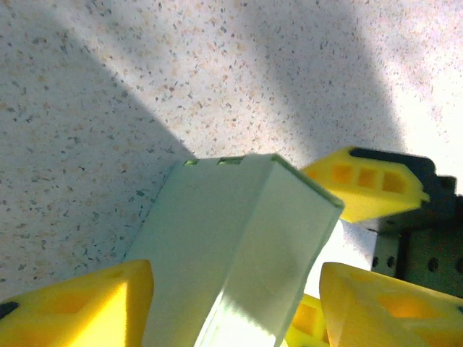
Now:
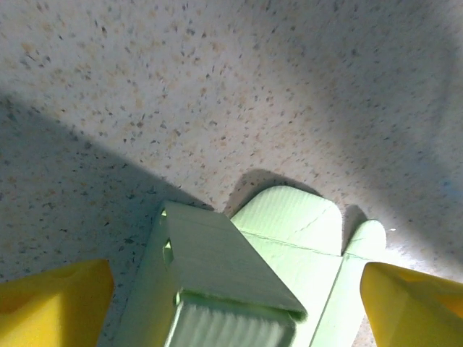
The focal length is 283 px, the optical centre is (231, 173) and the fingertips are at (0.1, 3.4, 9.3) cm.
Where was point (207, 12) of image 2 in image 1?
[237, 19]
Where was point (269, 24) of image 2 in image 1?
[278, 43]
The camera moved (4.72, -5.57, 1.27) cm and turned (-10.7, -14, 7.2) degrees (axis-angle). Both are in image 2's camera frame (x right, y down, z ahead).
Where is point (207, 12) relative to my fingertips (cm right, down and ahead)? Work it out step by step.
Match in image 1: (237, 19)
Lens distortion: small
Without the rotation = (237, 19) rotated by (10.7, 14, -7.2) degrees = (287, -69)
Disparity in y = -69 - 12 = -81 px
Pixels from centre = -69 - 173 = -242 px
Depth = (focal length · move down - pixels from centre · move ahead) / disparity = (283 · (-5.57) - (-242) · 1.27) / (-81) = (-1576.31 - (-307.34)) / (-81) = -1268.97 / (-81) = 15.7 cm
Right of the camera = (x - centre x) · depth / focal length = (207 - 231) · 15.7 / 283 = -1.3 cm
Down from the camera = (y - centre y) · depth / focal length = (12 - 173) · 15.7 / 283 = -8.9 cm
Offset = (right, down, depth) - fingertips = (-1.3, -8.9, 15.7) - (0.1, 3.4, 9.3) = (-1.4, -12.3, 6.4) cm
Between the fingers? no
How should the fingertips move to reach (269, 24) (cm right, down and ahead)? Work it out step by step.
Match in image 1: (278, 43)
Lens distortion: small
Without the rotation = (278, 43) rotated by (10.7, 14, -7.2) degrees = (340, -52)
Disparity in y = -52 - 24 = -76 px
Pixels from centre = -52 - 173 = -225 px
Depth = (focal length · move down - pixels from centre · move ahead) / disparity = (283 · (-5.57) - (-225) · 1.27) / (-76) = (-1576.31 - (-285.75)) / (-76) = -1290.56 / (-76) = 17.0 cm
Right of the camera = (x - centre x) · depth / focal length = (269 - 231) · 17.0 / 283 = 2.3 cm
Down from the camera = (y - centre y) · depth / focal length = (24 - 173) · 17.0 / 283 = -9.0 cm
Offset = (right, down, depth) - fingertips = (2.3, -9.0, 17.0) - (0.1, 3.4, 9.3) = (2.2, -12.4, 7.7) cm
Between the fingers? no
